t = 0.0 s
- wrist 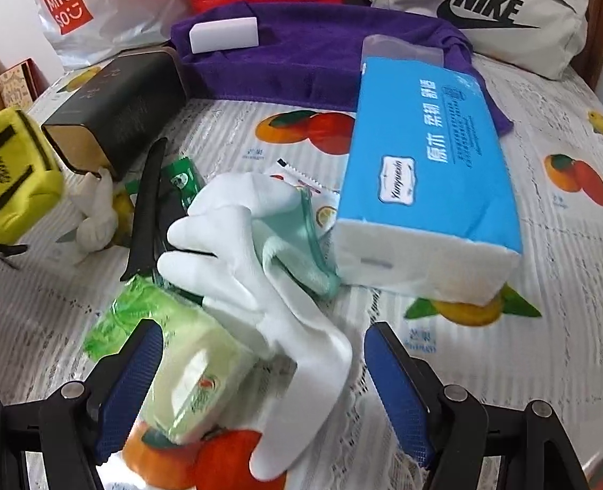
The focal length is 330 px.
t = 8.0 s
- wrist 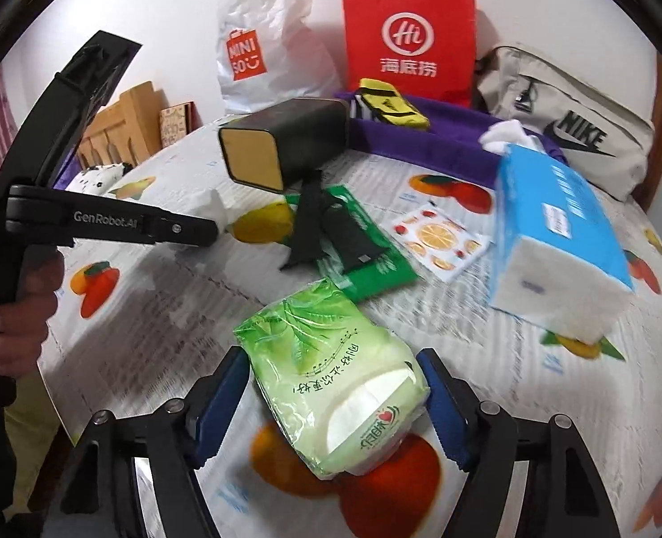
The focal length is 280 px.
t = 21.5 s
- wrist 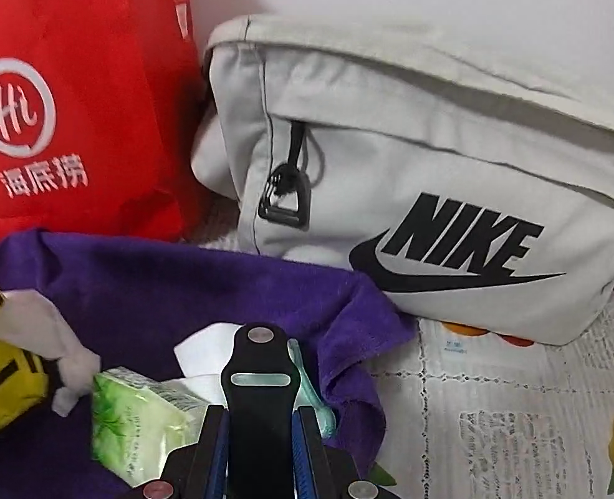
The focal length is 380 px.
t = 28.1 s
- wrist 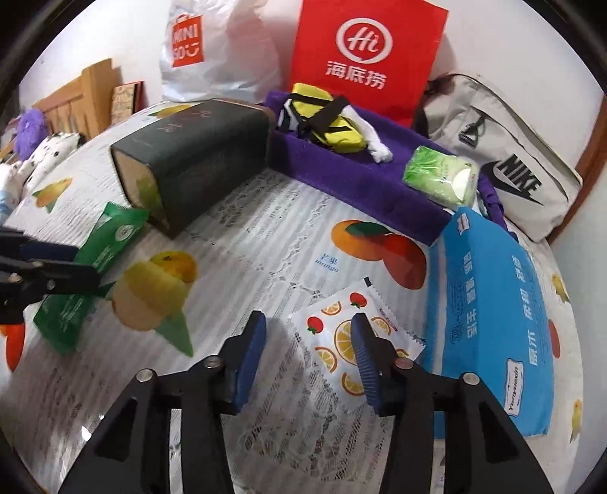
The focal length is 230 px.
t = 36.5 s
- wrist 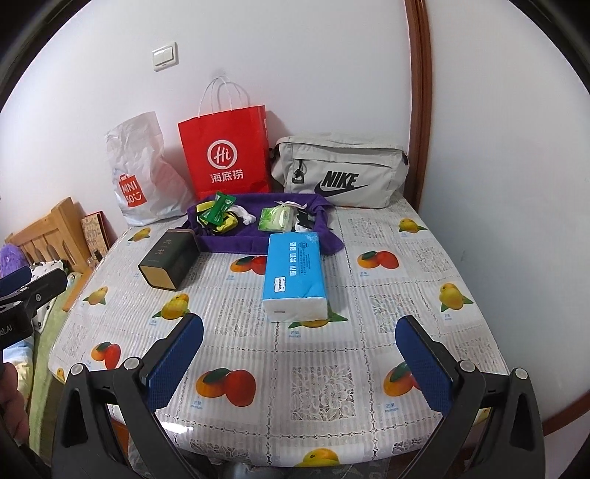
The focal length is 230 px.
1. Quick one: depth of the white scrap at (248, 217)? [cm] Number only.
53.0
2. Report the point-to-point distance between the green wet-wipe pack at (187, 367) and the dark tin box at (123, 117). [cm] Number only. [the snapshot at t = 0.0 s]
19.8
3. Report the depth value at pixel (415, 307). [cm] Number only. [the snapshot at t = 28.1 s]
15.2
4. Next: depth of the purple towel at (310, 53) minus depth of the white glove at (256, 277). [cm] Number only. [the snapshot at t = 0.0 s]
18.0
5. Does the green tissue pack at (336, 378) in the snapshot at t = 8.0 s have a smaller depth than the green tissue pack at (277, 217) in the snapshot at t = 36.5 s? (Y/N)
Y
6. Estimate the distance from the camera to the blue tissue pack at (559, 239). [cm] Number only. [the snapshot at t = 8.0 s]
10.1
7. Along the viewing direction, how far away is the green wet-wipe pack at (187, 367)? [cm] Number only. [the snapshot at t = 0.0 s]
12.6
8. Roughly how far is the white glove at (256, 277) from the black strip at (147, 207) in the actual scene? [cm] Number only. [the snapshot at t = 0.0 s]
10.7
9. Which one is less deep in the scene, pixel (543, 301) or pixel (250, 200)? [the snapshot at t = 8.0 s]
pixel (543, 301)
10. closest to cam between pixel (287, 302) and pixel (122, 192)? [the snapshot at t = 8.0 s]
pixel (287, 302)
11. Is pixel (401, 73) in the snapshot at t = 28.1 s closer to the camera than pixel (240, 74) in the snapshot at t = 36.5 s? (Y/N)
Y
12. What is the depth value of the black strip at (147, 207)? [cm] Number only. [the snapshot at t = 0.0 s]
19.9
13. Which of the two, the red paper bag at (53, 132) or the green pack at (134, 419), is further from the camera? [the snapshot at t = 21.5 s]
red paper bag
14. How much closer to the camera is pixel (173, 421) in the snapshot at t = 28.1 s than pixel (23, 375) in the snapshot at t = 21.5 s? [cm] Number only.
10.1
